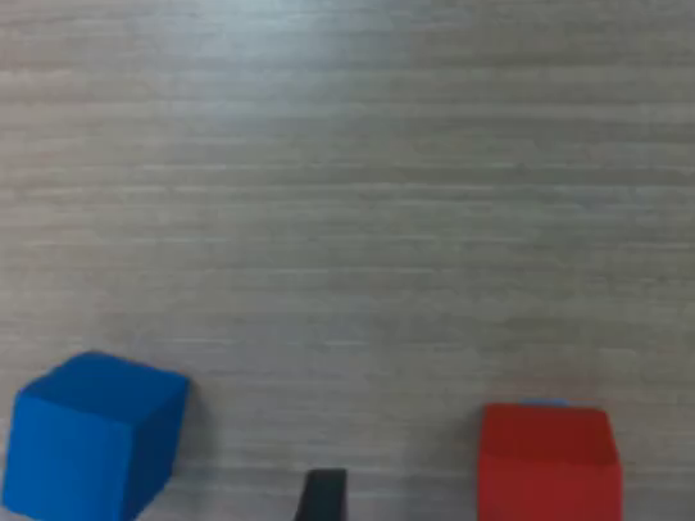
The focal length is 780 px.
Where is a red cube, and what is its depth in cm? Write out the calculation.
Position in the image: (548, 460)
Opposite edges: (480, 462), (618, 462)
Size in the image = 618 - 480 = 138 px
True size ~ 2.4 cm
Distance = focal length * true size / size in the image = 780 * 2.4 / 138 = 13.6 cm
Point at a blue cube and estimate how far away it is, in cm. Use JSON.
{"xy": [95, 425], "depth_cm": 15.0}
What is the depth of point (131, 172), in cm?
17.0
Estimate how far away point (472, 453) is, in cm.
16.9
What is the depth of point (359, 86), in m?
0.161
